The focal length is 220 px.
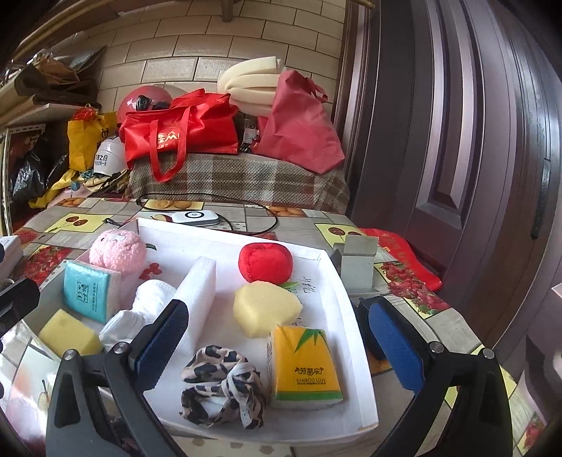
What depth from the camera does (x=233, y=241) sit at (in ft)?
0.963

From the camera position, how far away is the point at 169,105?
62.2cm

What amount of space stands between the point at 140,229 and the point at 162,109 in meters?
0.600

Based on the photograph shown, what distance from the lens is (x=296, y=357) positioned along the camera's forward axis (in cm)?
14.7

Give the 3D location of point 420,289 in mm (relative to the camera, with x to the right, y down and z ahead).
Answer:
(235, 85, 297)

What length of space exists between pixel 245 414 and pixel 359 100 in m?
0.883

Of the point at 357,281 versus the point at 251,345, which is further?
the point at 357,281

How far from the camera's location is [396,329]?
0.248ft

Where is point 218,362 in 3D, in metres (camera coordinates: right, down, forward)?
(-0.043, 0.089, 0.133)

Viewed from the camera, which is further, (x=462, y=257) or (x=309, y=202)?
(x=309, y=202)

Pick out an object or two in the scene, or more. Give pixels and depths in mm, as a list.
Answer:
- leopard scrunchie (221, 387): 112 mm

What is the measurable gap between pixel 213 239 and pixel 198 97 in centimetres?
56.5

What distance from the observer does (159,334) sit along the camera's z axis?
73mm

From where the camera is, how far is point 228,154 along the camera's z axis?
0.652 m

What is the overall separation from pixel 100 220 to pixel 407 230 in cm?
88.8

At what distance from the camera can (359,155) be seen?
0.678 meters

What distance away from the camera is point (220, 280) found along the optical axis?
261mm

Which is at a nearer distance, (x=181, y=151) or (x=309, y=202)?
(x=181, y=151)
